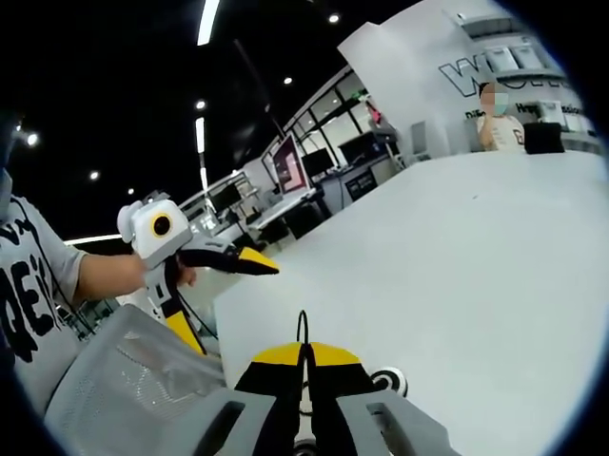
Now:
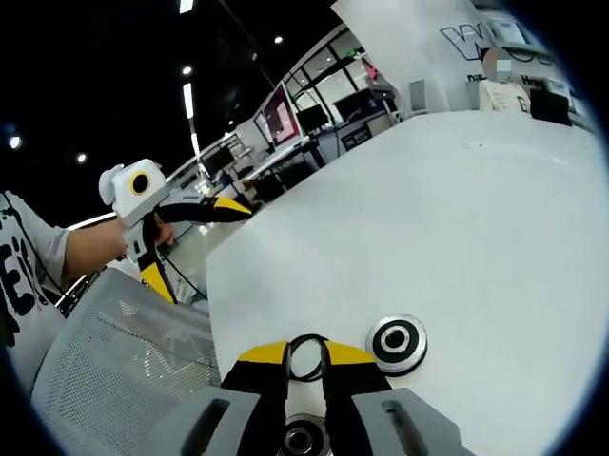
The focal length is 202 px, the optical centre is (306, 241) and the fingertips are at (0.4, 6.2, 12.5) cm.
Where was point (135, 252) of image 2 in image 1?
[158, 296]
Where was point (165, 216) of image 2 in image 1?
[186, 260]
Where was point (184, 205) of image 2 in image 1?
[207, 252]
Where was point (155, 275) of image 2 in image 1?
[181, 324]
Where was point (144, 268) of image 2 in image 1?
[169, 315]
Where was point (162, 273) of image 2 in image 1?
[189, 321]
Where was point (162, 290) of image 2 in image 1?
[187, 337]
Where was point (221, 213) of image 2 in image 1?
[245, 264]
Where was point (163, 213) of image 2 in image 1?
[185, 256]
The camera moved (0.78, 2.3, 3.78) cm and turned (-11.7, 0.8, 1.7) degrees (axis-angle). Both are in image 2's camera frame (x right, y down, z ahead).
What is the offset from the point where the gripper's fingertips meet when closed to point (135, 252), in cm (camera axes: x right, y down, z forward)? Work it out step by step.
In image 1: (158, 296)
Lens distortion: too large to triangulate
Depth ≈ 16.5 cm
Right of the camera ≈ -19.1 cm
Down from the camera ≈ 1.2 cm
From the fingertips = (right, down, depth) − fingertips = (-19.1, 1.2, 16.5) − (0.4, 6.2, 12.5) = (-19.5, -5.0, 4.0) cm
Is that point where the fingertips would close? no
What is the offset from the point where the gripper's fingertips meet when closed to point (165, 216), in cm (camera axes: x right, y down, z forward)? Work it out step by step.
In image 1: (186, 260)
Lens distortion: too large to triangulate
Depth ≈ 21.5 cm
Right of the camera ≈ -18.4 cm
Down from the camera ≈ -3.3 cm
From the fingertips = (right, down, depth) − fingertips = (-18.4, -3.3, 21.5) − (0.4, 6.2, 12.5) = (-18.8, -9.5, 9.0) cm
Is that point where the fingertips would close? no
